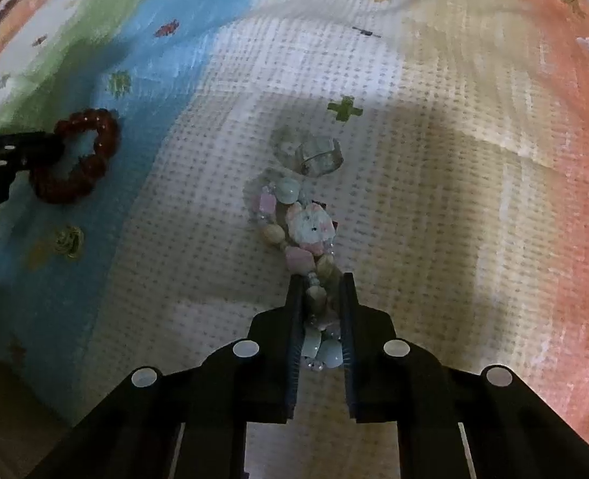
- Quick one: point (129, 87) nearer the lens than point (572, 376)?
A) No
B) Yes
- A) No
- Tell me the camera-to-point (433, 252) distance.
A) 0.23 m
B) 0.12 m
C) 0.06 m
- B) 0.12 m
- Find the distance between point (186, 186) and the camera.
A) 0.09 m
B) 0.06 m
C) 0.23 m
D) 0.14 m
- D) 0.14 m
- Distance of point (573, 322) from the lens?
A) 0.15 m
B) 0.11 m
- B) 0.11 m
